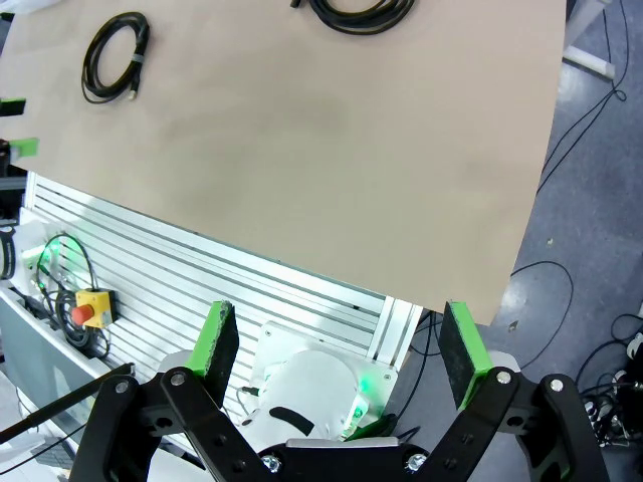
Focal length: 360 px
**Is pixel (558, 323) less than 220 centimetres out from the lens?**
yes

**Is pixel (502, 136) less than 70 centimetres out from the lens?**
yes

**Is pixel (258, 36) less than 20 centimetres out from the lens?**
no

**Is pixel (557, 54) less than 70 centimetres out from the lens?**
yes

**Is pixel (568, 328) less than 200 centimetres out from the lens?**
yes

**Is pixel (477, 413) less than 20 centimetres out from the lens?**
yes

